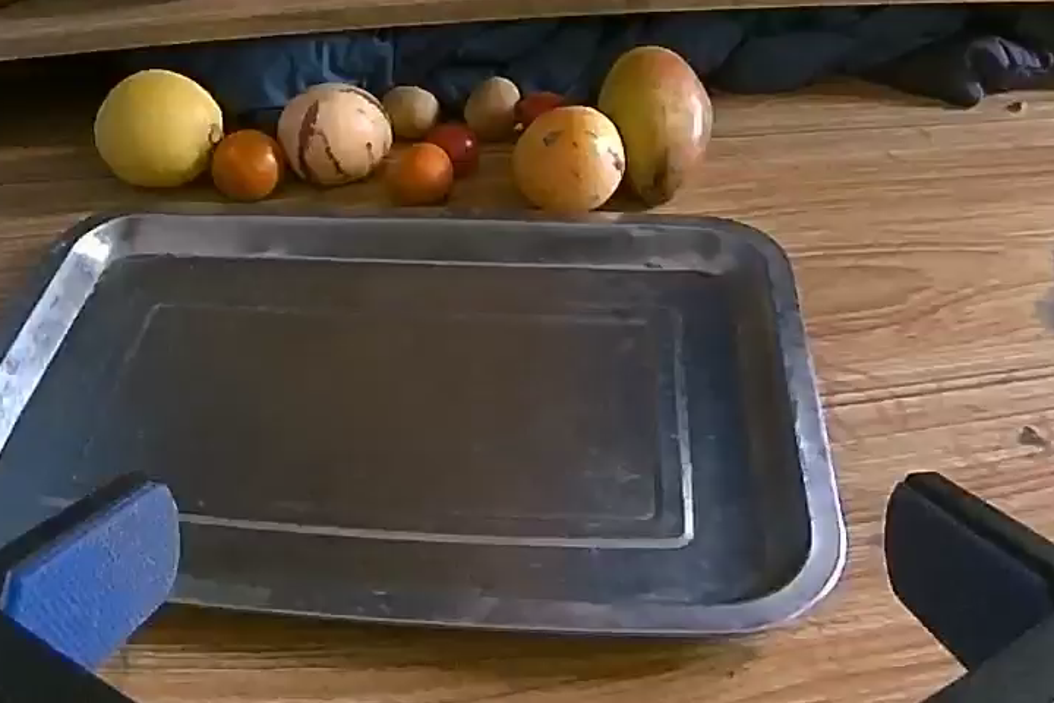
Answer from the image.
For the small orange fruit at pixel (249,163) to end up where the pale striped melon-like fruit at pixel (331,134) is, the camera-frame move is 3.7 cm to the right, 1.3 cm up and 0.4 cm forward.
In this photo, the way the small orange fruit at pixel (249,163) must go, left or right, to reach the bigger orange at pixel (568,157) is right.
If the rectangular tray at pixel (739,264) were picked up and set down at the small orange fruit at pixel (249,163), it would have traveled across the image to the left.
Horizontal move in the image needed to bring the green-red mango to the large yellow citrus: left.
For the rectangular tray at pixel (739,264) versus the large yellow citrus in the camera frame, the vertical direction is down.
